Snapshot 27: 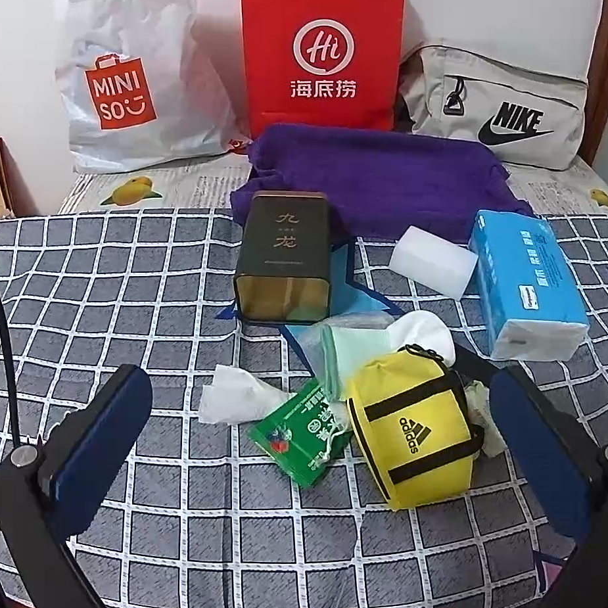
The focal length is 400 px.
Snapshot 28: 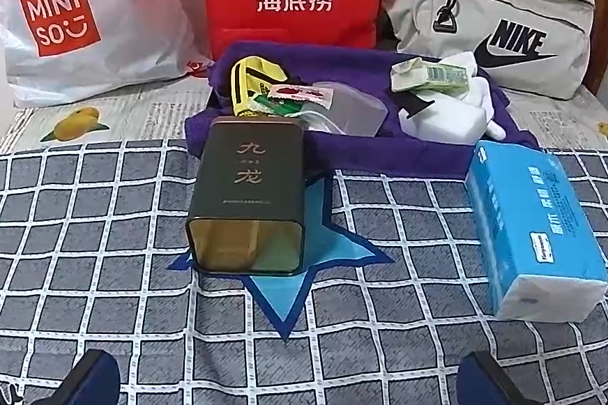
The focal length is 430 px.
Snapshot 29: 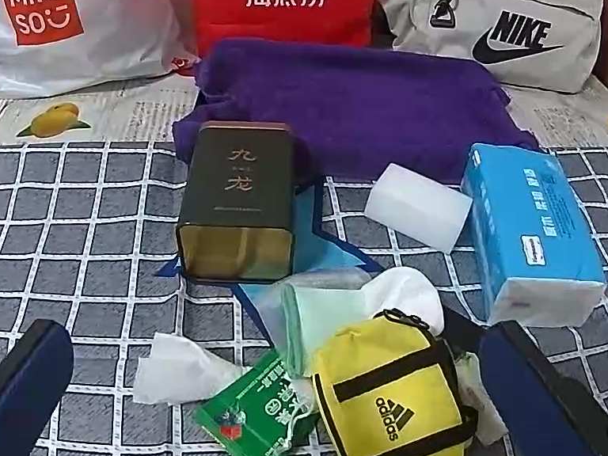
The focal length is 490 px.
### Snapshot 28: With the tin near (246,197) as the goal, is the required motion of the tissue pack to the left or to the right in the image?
left

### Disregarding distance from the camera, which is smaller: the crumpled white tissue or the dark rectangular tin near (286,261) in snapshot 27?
crumpled white tissue

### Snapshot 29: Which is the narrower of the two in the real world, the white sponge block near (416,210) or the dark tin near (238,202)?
white sponge block

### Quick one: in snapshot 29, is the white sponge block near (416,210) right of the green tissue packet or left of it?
right

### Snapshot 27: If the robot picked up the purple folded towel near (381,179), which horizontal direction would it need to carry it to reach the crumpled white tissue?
left

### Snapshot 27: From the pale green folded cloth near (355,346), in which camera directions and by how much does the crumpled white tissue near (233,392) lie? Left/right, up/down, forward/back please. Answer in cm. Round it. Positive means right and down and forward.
-9, 2, -4

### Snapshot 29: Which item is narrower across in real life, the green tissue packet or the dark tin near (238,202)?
green tissue packet

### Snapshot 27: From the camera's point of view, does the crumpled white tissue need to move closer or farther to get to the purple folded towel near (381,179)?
farther

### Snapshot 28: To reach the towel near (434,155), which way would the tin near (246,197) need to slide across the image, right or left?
right

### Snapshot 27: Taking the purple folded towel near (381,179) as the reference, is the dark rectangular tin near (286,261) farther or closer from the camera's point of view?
closer

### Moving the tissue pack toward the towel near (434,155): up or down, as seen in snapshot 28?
up

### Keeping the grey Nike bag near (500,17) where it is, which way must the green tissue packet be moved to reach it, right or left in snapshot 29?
right

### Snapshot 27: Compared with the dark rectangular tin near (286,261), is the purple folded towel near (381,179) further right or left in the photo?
right

